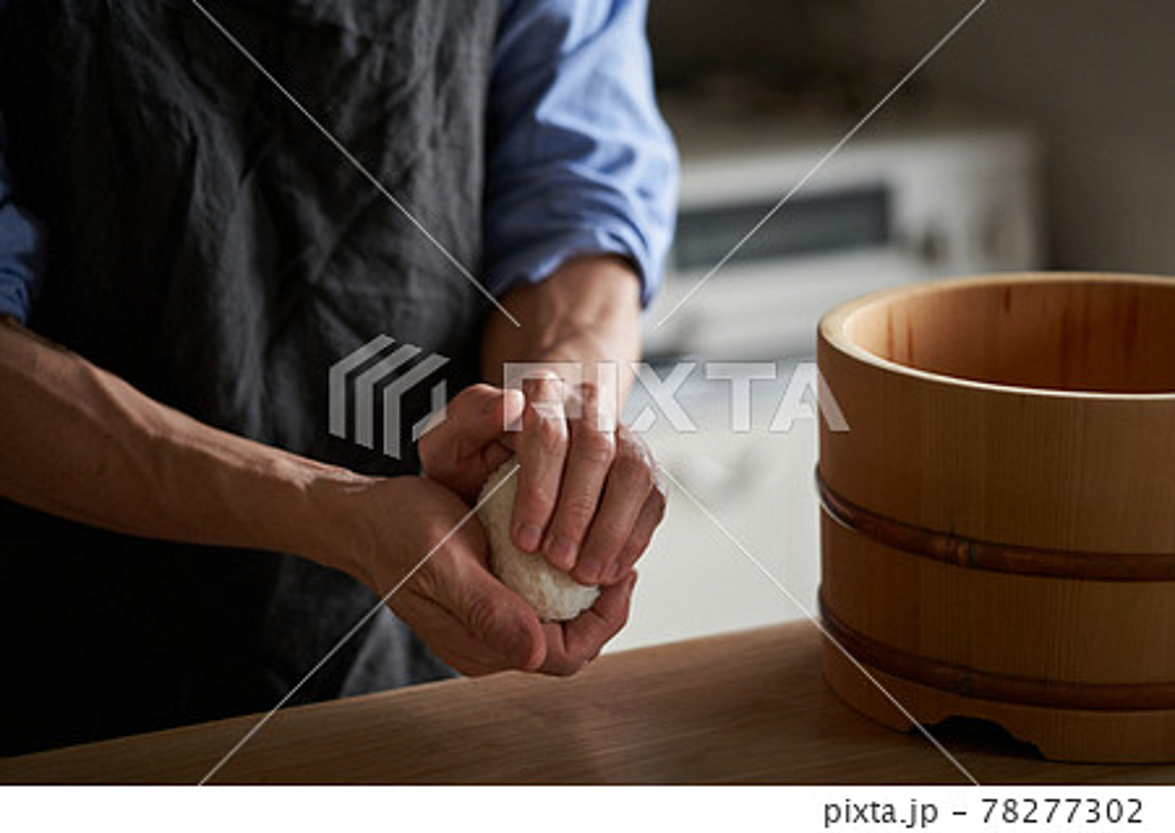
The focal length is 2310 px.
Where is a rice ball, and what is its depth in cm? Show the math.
Position in the image: (526, 565)
Endpoints: (481, 489), (565, 620)
Size in pixels = √((565 − 481)² + (620 − 489)²) = 156 px
Actual size ≈ 7.5 cm
Depth = focal length × actual size / size in pixels = 2310 × 7.5 / 156 = 111.1 cm
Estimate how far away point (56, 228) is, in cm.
124.2
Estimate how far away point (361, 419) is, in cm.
131.0
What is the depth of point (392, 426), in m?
1.330
